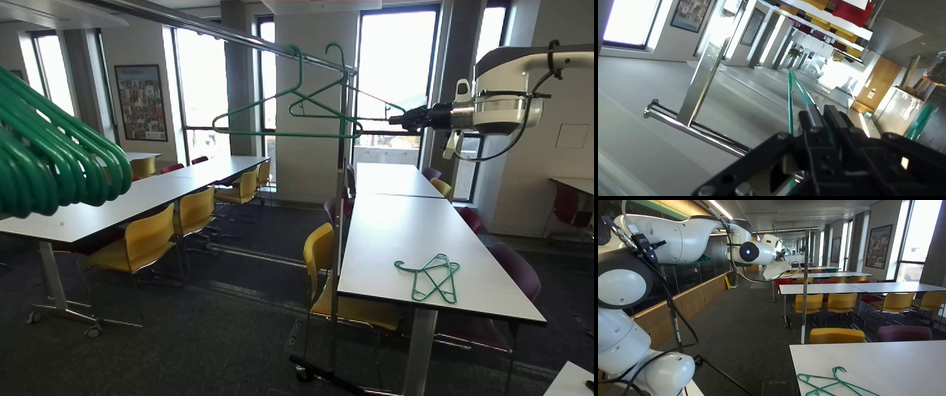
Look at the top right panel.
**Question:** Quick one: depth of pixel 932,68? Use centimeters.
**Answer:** 478.7 cm

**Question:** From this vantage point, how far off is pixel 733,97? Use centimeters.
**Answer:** 467.7 cm

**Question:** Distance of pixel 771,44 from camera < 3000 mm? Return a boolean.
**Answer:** false

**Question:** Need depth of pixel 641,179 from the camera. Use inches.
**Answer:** 53.8 in

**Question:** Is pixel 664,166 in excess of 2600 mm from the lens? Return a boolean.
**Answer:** false

